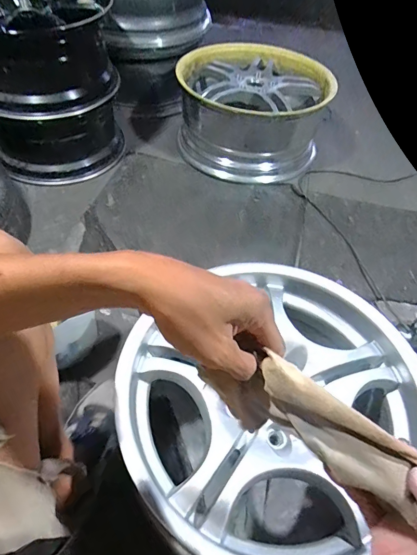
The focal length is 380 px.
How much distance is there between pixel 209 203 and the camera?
1.168m

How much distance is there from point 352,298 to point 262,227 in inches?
18.64

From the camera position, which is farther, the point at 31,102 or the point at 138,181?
the point at 138,181

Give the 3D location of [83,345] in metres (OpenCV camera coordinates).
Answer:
(-0.250, 0.136, 0.753)

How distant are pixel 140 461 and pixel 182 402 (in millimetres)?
278

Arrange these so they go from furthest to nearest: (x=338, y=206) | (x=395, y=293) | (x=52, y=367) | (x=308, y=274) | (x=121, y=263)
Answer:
(x=338, y=206) → (x=395, y=293) → (x=308, y=274) → (x=52, y=367) → (x=121, y=263)

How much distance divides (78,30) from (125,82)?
1.520 feet

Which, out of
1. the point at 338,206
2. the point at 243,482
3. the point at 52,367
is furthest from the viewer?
the point at 338,206

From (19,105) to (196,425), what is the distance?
98.7 centimetres

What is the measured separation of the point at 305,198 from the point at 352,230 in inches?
6.87

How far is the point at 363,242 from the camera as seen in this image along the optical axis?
1115 millimetres

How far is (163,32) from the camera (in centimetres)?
141.6

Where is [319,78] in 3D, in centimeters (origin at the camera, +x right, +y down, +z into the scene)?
(35.9, -64.3, 126.6)

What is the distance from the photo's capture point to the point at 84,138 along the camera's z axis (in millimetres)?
1197

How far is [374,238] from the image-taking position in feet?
3.689

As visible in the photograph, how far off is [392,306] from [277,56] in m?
0.979

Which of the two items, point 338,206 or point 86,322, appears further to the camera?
point 338,206

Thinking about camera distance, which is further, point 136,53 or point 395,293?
point 136,53

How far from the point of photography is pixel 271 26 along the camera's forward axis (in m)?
2.277

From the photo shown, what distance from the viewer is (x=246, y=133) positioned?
1.199 metres

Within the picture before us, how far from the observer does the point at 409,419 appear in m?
0.579

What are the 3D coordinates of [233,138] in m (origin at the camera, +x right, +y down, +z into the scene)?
(0.080, -0.439, 1.227)

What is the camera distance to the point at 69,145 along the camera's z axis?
119.3 cm
